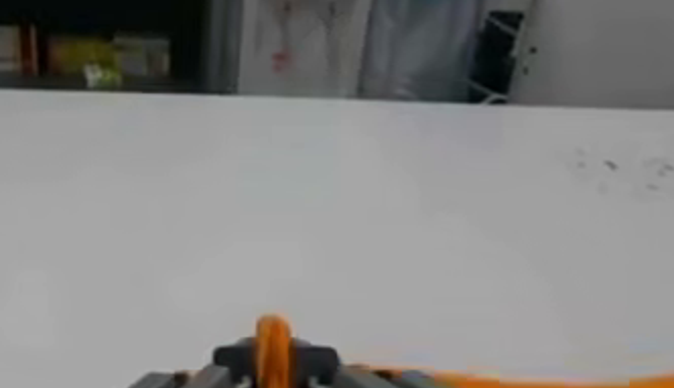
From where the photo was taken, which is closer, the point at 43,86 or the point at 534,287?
the point at 534,287

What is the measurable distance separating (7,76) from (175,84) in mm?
430

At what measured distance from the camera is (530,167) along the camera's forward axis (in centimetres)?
61.4

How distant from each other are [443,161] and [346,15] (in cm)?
105.5

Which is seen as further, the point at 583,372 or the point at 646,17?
the point at 646,17

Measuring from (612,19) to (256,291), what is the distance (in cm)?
209.9

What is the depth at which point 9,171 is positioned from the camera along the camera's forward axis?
1.559ft

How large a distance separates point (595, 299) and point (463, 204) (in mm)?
129

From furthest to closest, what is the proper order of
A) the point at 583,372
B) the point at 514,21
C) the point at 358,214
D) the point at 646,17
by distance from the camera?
the point at 646,17
the point at 514,21
the point at 358,214
the point at 583,372

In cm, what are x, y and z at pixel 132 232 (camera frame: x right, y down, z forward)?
(-13.5, 2.6, 42.8)

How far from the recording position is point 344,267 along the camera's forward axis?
0.427 meters

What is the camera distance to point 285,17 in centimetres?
153.6

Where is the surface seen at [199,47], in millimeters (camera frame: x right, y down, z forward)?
(-372, -393, 1769)

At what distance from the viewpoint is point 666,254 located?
1.646ft

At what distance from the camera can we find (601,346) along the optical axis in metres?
0.392

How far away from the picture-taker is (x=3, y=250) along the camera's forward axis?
1.269ft

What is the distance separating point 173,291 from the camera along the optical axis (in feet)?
1.240

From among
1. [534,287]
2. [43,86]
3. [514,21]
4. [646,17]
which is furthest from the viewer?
[646,17]

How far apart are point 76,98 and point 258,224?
28.3cm

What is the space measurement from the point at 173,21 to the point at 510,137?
4.415 feet

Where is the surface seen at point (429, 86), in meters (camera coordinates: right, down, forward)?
(0.277, -0.332, 2.123)

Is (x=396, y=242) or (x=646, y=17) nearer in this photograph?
(x=396, y=242)

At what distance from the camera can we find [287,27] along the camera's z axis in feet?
5.098
